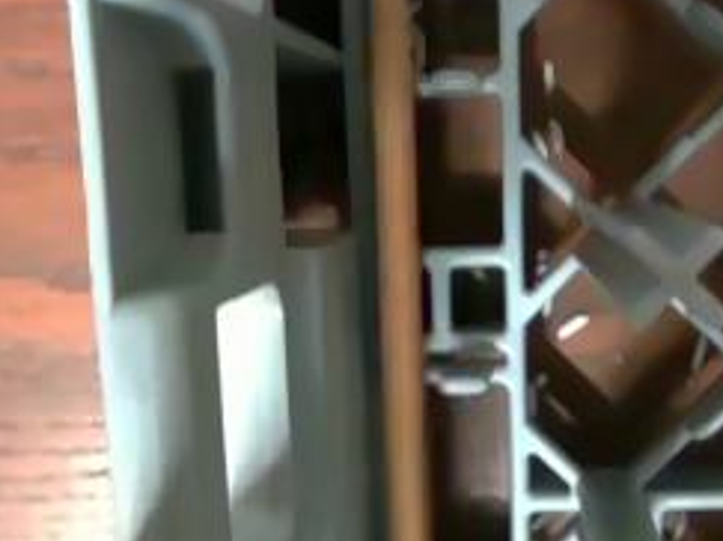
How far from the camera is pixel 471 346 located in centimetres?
18.0

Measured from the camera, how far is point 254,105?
0.413 ft

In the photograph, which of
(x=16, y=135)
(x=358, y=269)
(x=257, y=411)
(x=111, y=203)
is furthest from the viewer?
(x=16, y=135)

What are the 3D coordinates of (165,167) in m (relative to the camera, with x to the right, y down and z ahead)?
(-0.021, -0.011, 0.110)

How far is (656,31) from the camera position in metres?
0.180

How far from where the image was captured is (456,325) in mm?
180

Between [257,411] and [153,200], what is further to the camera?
[257,411]

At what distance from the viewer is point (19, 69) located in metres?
0.203

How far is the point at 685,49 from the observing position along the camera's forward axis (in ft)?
0.588

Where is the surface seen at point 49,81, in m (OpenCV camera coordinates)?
(-0.062, -0.037, 0.202)

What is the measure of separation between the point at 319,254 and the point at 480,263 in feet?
0.137

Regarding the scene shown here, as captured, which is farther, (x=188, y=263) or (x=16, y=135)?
(x=16, y=135)

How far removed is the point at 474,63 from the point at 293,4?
0.034 m

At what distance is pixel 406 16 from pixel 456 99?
19mm

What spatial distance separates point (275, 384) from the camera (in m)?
0.133

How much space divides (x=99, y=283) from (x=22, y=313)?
0.388ft

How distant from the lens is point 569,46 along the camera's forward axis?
183 mm

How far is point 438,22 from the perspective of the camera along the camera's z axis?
179mm

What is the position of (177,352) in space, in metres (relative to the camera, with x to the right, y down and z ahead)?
(-0.019, 0.009, 0.101)

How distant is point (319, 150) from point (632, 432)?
82mm

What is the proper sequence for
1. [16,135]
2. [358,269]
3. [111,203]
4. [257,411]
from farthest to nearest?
[16,135] → [358,269] → [257,411] → [111,203]

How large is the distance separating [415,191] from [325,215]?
0.055 feet

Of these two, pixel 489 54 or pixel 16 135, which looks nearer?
pixel 489 54
